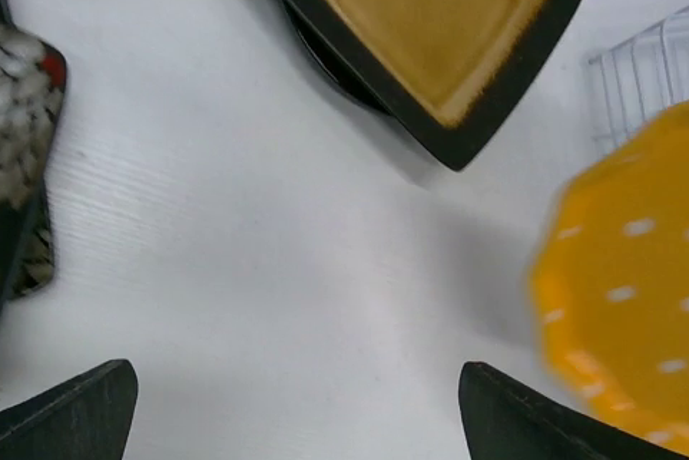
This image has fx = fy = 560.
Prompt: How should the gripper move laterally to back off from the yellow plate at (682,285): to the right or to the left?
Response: left

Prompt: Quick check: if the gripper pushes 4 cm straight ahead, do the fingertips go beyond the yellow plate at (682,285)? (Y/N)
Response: N

